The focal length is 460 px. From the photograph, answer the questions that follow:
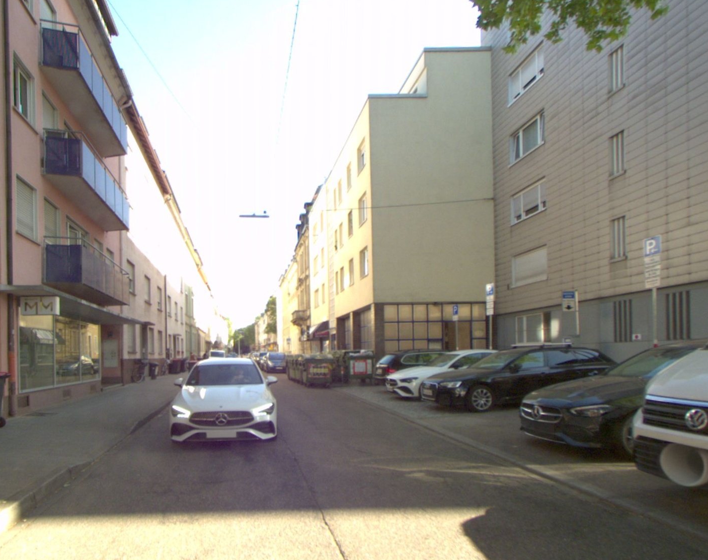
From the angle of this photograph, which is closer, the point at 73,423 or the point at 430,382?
the point at 73,423

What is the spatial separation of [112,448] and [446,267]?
766 inches

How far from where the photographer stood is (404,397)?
1360cm

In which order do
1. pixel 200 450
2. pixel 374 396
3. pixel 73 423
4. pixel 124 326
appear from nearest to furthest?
pixel 200 450, pixel 73 423, pixel 374 396, pixel 124 326

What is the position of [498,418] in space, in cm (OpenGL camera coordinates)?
(309, -310, -1081)

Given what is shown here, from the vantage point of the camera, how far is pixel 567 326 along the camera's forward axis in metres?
19.9

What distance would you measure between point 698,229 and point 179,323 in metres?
30.5

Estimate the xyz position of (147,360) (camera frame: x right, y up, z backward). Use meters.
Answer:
(-9.65, -3.59, -19.66)

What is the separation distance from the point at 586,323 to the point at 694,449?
51.3ft

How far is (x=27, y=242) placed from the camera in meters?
9.50

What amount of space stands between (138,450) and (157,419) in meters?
3.78

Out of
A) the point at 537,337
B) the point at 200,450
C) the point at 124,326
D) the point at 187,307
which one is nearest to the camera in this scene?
the point at 200,450

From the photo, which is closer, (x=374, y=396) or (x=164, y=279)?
(x=374, y=396)

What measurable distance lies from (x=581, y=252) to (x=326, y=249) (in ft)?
62.4

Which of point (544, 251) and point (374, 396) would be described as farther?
point (544, 251)

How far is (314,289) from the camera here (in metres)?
40.4

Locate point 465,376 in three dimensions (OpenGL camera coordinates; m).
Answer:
(2.57, -2.38, -11.80)

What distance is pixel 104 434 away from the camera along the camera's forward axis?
25.6 feet

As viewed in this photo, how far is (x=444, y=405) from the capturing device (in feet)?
36.8

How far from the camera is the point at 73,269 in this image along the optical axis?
412 inches

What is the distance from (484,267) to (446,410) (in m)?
14.2

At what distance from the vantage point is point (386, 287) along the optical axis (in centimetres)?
2337

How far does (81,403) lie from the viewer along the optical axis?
11.8 m
